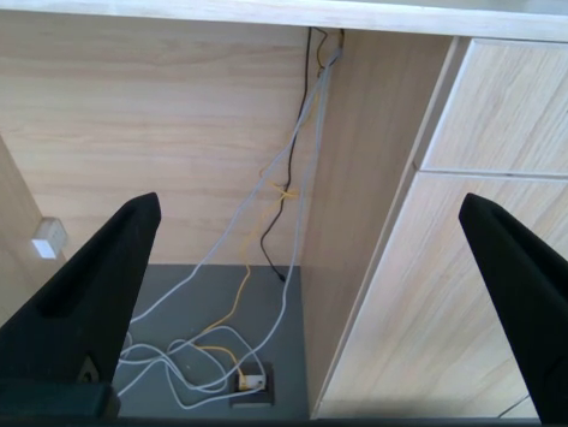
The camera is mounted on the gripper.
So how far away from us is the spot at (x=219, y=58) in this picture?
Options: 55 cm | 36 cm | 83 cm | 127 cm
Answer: 83 cm
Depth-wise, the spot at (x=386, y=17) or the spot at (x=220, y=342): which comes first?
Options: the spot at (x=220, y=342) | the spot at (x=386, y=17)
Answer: the spot at (x=386, y=17)
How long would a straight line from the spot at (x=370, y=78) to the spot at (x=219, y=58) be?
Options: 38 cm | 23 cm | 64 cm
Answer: 38 cm
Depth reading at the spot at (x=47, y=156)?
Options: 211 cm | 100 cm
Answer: 100 cm
